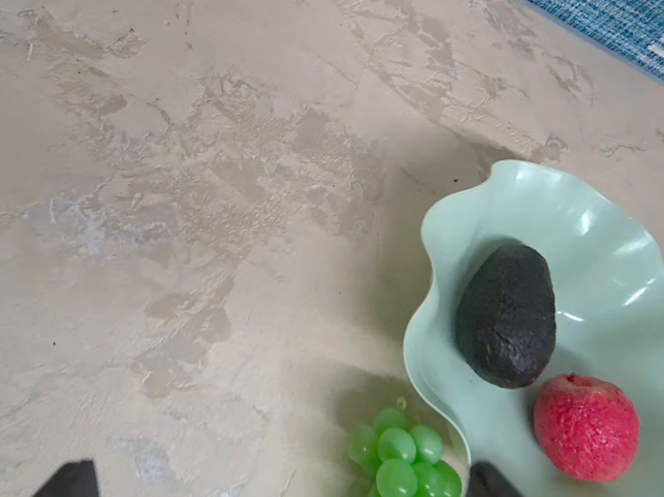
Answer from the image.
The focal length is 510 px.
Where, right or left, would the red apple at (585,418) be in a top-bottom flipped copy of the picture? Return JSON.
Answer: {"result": "right"}
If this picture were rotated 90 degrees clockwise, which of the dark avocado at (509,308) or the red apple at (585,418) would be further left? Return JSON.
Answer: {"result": "the red apple"}
